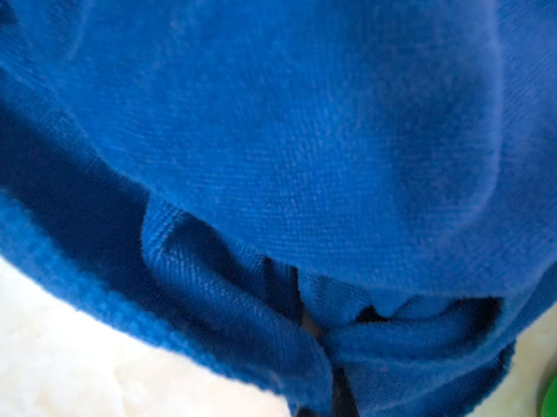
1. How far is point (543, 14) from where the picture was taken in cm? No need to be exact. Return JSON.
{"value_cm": 7}
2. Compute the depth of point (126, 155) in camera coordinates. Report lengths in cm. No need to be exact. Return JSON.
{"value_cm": 7}
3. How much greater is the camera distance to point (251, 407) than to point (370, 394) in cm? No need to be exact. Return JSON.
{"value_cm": 3}
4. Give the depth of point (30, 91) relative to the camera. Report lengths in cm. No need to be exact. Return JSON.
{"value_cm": 9}
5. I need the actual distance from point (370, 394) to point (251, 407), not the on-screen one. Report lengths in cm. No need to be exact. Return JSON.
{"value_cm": 5}
